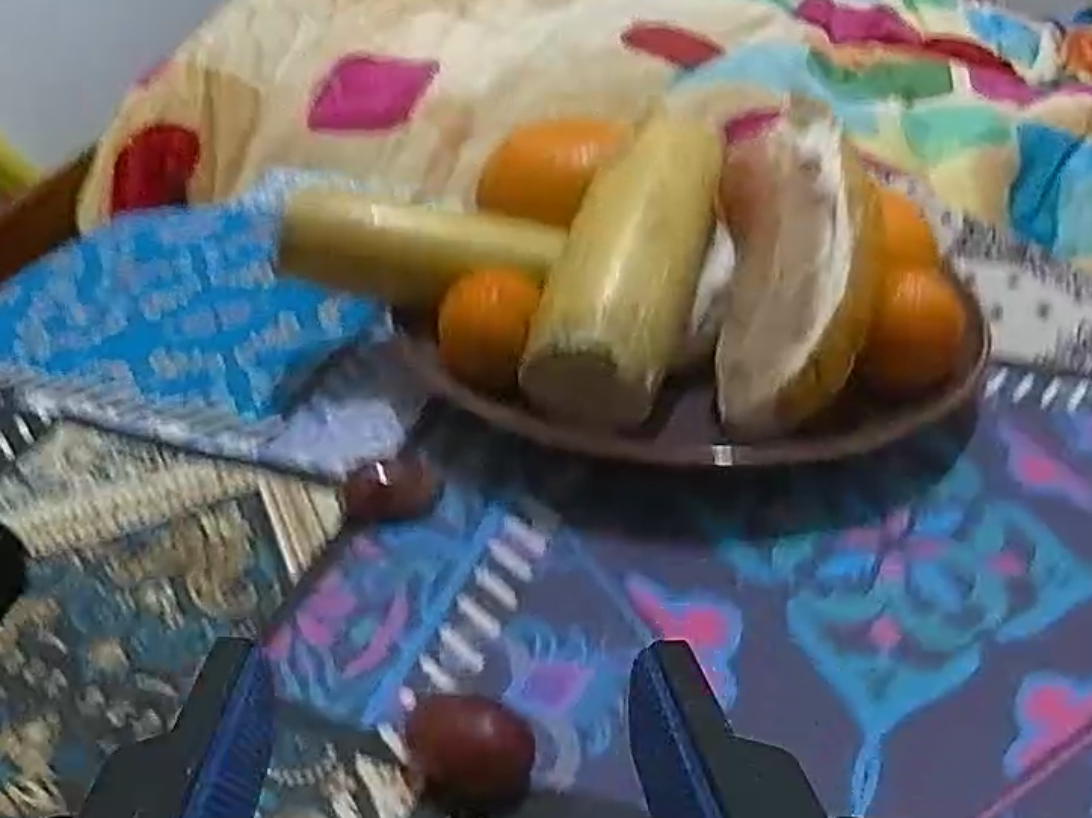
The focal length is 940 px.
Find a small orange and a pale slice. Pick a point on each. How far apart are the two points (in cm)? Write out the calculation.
Small orange: at (484, 316), depth ~ 25.2 cm
Pale slice: at (793, 186), depth ~ 24.5 cm
Difference across the image ~ 9.6 cm
Depth difference = 25.2 - 24.5 = 0.7 cm
Distance = sqrt(difference across the image**2 + depth difference**2) = sqrt(9.6**2 + 0.7**2) = 9.6 cm
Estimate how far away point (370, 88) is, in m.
0.649
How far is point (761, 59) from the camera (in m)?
0.560
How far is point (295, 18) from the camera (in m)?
0.747
